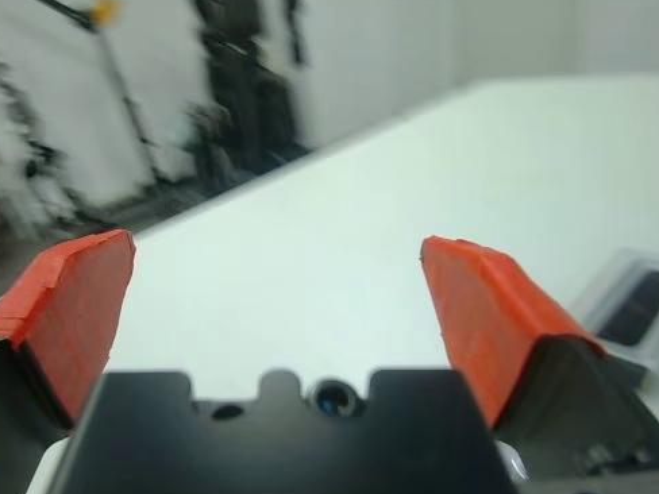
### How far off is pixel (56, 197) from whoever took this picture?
Estimated at 2948 mm.

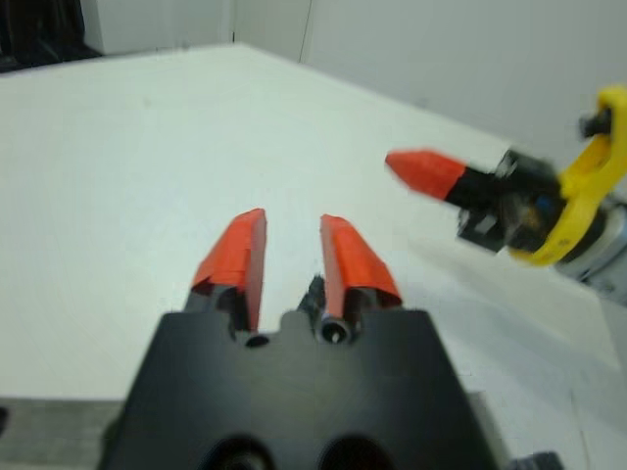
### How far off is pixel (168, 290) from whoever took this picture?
Estimated at 224 mm.

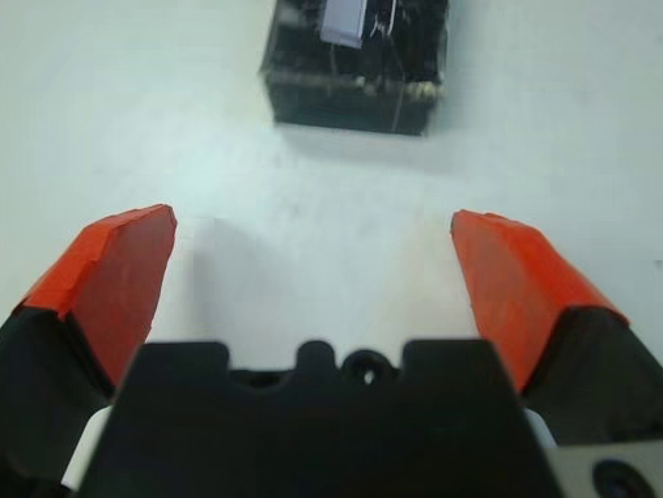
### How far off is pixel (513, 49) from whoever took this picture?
Estimated at 154 mm.

